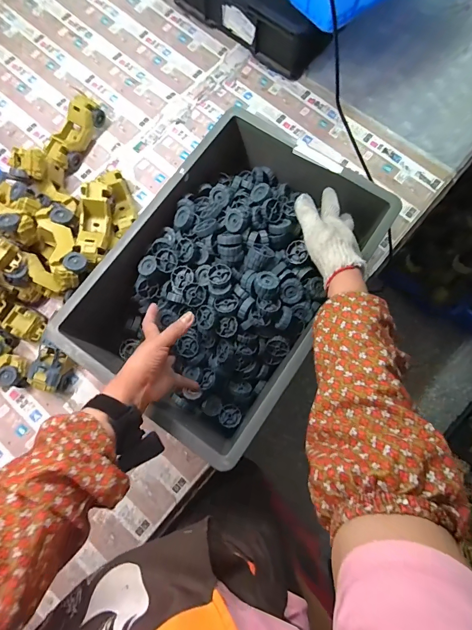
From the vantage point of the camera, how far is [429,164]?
0.750 m

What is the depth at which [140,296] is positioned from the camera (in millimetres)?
604

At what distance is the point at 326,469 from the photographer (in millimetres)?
292

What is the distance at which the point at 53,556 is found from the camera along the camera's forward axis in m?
0.305

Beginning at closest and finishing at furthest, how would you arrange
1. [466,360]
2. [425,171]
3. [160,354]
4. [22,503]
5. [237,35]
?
1. [22,503]
2. [160,354]
3. [425,171]
4. [237,35]
5. [466,360]

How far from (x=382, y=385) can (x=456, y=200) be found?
1301 millimetres

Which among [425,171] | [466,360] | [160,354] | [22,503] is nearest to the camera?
[22,503]

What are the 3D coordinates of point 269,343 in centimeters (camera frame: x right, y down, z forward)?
(5.6, 4.8, 56.4)

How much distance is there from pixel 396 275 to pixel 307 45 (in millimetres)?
787

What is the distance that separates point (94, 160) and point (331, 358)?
0.721m

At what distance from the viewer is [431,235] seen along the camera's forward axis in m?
1.257

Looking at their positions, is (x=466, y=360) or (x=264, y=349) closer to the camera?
(x=264, y=349)

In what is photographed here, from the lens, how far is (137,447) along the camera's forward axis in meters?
0.417

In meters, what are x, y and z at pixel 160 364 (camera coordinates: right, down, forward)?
(-0.101, 0.066, 0.444)

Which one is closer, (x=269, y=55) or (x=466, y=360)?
(x=269, y=55)

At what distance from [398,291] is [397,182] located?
595 mm

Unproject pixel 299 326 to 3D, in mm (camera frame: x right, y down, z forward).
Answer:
(108, 20, 560)

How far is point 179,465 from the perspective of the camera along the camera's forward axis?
0.629 meters

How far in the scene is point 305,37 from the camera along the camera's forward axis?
29.25 inches

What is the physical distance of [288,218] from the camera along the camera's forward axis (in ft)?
1.914

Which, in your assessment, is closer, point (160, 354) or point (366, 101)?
point (160, 354)

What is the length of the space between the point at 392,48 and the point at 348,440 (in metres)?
0.990

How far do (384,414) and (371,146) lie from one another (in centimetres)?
69.6
